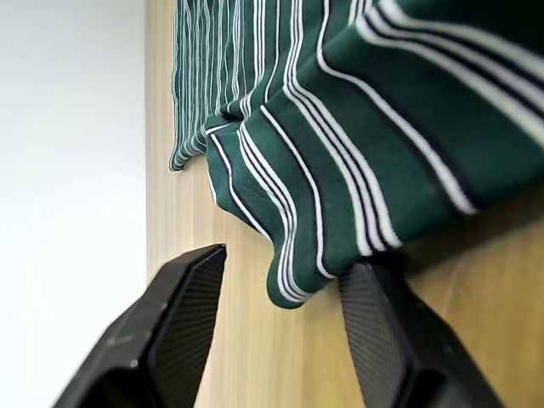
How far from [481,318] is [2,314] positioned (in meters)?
0.758

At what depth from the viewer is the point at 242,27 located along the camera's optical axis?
157mm

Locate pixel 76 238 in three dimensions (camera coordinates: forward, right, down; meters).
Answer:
(0.573, -0.440, 0.040)

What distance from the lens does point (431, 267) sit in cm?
7.8

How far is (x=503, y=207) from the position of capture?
6.4 centimetres

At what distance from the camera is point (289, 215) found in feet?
0.352

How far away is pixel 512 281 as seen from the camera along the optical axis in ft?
0.209

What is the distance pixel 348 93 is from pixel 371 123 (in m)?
0.012

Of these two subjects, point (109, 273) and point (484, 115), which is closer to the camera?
point (484, 115)

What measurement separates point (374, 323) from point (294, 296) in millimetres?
43

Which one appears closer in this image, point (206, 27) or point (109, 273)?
point (206, 27)

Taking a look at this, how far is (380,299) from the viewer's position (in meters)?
0.063

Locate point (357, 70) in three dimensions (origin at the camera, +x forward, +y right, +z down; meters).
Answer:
(0.073, 0.023, -0.043)

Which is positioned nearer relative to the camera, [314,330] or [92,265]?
[314,330]

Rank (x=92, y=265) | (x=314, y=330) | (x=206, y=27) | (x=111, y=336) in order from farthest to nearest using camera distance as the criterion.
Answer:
(x=92, y=265), (x=206, y=27), (x=314, y=330), (x=111, y=336)

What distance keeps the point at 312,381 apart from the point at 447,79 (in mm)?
130

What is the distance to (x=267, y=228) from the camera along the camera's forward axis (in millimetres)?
121

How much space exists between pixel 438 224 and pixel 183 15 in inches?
14.28

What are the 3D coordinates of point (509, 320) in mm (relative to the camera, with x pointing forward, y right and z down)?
(65, 59, 25)

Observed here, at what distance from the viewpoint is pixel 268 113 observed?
109 millimetres

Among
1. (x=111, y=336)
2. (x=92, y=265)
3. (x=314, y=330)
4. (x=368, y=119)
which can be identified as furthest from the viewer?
(x=92, y=265)

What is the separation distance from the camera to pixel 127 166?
0.622m

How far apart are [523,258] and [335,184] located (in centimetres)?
5.2
